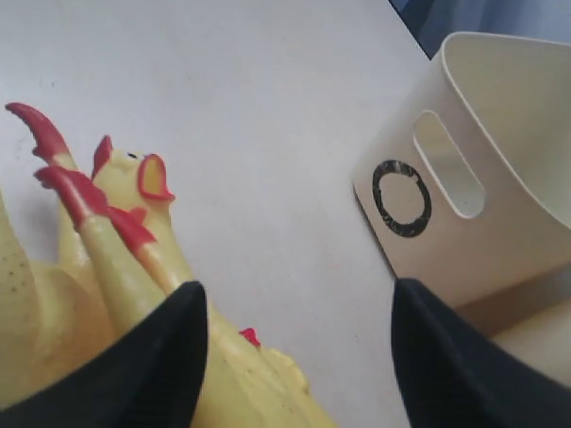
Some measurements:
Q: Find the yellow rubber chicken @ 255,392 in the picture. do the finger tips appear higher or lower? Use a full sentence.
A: In the picture, the finger tips appear higher than the yellow rubber chicken @ 255,392.
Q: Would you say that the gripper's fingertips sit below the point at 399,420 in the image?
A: No.
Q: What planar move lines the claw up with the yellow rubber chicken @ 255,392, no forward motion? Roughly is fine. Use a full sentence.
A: Aligning the claw with the yellow rubber chicken @ 255,392 in the end effector's frame takes 2 cm to the left and 5 cm down.
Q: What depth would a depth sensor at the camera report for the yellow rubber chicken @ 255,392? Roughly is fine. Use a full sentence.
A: The range from the camera to the yellow rubber chicken @ 255,392 is 17 cm.
